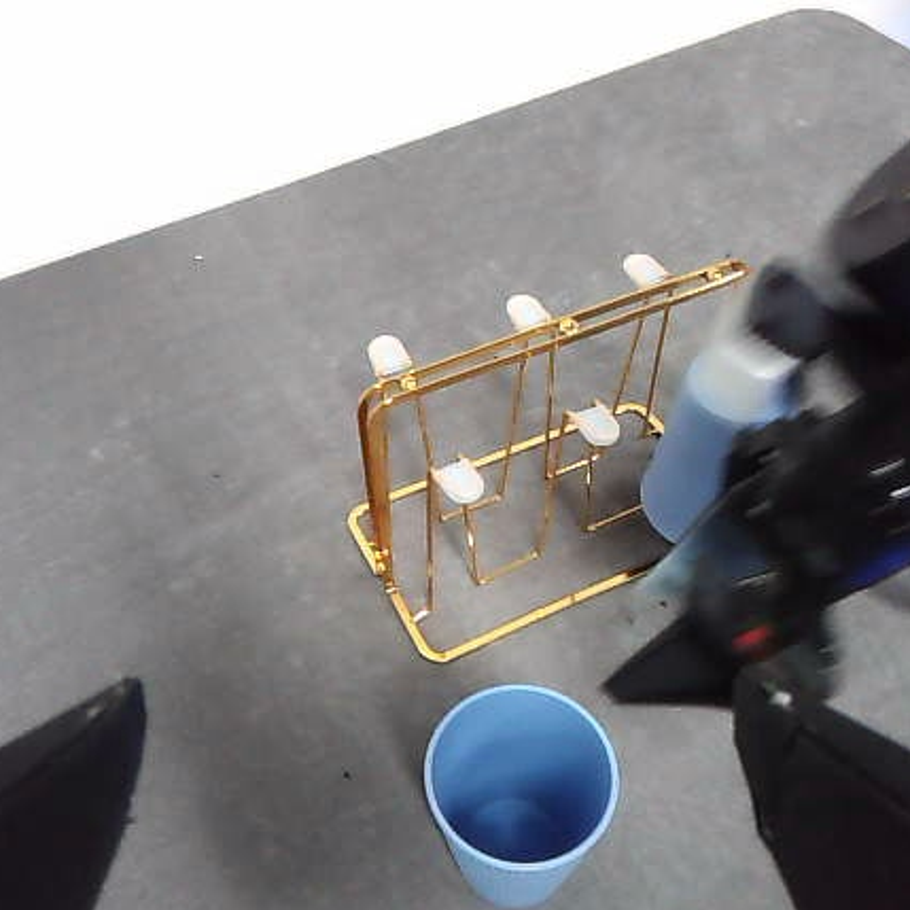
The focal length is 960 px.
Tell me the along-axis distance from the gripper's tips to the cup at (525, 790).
0.30 metres
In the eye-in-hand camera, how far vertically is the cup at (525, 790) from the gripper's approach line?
0.24 metres down
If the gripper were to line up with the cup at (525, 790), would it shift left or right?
Right
